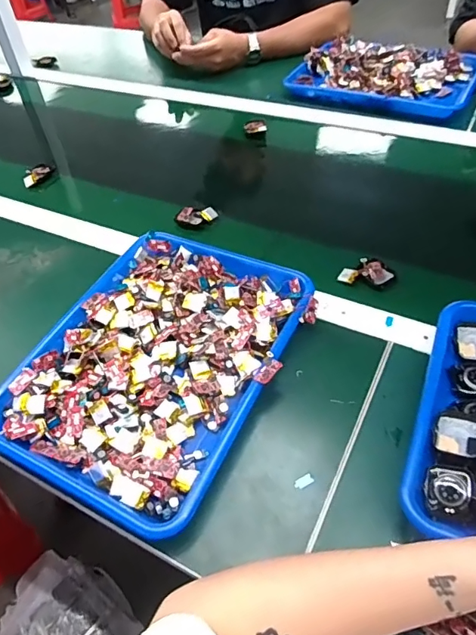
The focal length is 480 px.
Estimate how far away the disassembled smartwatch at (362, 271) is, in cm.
56.3
